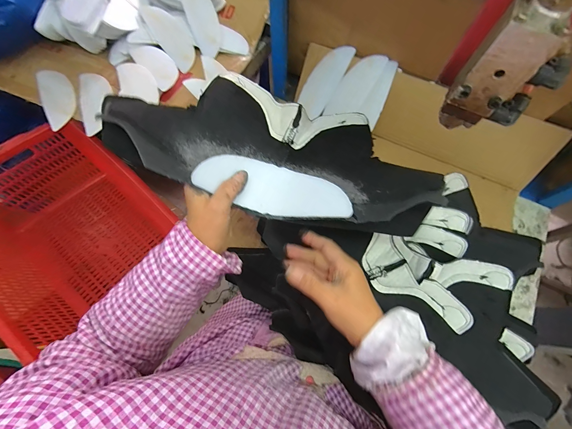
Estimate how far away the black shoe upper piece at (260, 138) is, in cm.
31.0
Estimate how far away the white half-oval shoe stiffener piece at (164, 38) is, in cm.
59.4
